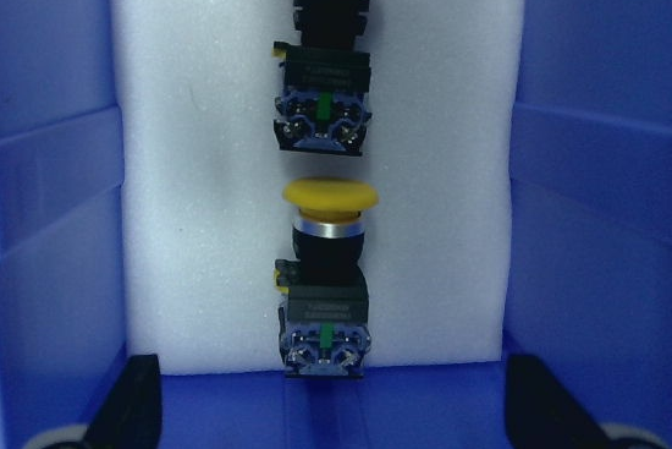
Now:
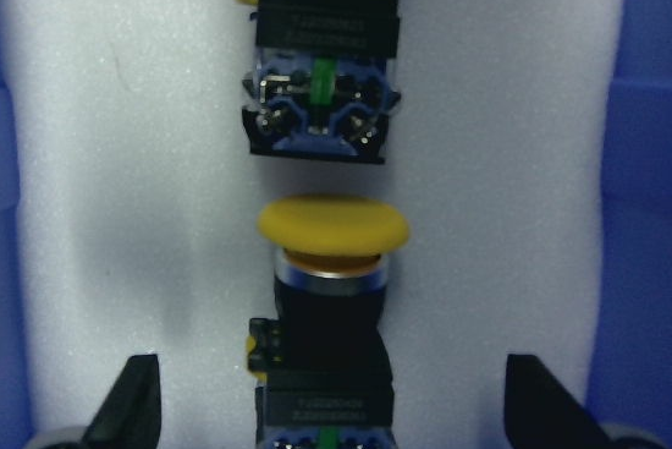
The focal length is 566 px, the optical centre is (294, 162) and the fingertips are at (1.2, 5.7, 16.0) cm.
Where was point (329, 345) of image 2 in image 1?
[327, 271]
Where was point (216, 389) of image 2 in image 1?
[252, 310]
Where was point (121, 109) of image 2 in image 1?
[193, 121]
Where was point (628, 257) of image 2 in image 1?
[525, 220]
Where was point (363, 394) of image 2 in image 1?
[349, 302]
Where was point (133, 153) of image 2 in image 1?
[199, 150]
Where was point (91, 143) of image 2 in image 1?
[171, 143]
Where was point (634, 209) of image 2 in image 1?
[531, 189]
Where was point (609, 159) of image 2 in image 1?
[514, 155]
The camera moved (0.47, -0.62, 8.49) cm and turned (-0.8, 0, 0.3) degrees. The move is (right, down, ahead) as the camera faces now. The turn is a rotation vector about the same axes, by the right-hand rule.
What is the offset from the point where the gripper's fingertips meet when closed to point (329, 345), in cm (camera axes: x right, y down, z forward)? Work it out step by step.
In image 1: (327, 271)
Lens distortion: small
Corrected for the turn = (327, 271) rotated by (0.8, 0, -0.3) degrees = (327, 263)
Shift in y = 263 - 345 = -82 px
Pixels from centre = 263 - 162 = 101 px
Depth = (focal length * move down - pixels from centre * move ahead) / shift = (566 * (-0.62) - 101 * 8.49) / (-82) = (-350.92 - 857.49) / (-82) = -1208.41 / (-82) = 14.7 cm
Right of the camera = (x - centre x) * depth / focal length = (329 - 294) * 14.7 / 566 = 0.9 cm
Down from the camera = (y - centre y) * depth / focal length = (345 - 162) * 14.7 / 566 = 4.8 cm
Offset = (right, down, depth) - fingertips = (0.9, 4.8, 14.7) - (1.2, 5.7, 16.0) = (-0.3, -0.9, -1.3) cm
Would the fingertips close on that exact spot? maybe
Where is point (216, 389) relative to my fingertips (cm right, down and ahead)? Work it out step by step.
In image 1: (252, 310)
Lens distortion: small
Corrected for the turn = (252, 310) rotated by (0.8, 0, -0.3) degrees = (253, 302)
Shift in y = 302 - 389 = -87 px
Pixels from centre = 302 - 162 = 140 px
Depth = (focal length * move down - pixels from centre * move ahead) / shift = (566 * (-0.62) - 140 * 8.49) / (-87) = (-350.92 - 1188.6) / (-87) = -1539.52 / (-87) = 17.7 cm
Right of the camera = (x - centre x) * depth / focal length = (216 - 294) * 17.7 / 566 = -2.4 cm
Down from the camera = (y - centre y) * depth / focal length = (389 - 162) * 17.7 / 566 = 7.1 cm
Offset = (right, down, depth) - fingertips = (-2.4, 7.1, 17.7) - (1.2, 5.7, 16.0) = (-3.6, 1.4, 1.7) cm
Would the fingertips close on that exact spot? maybe
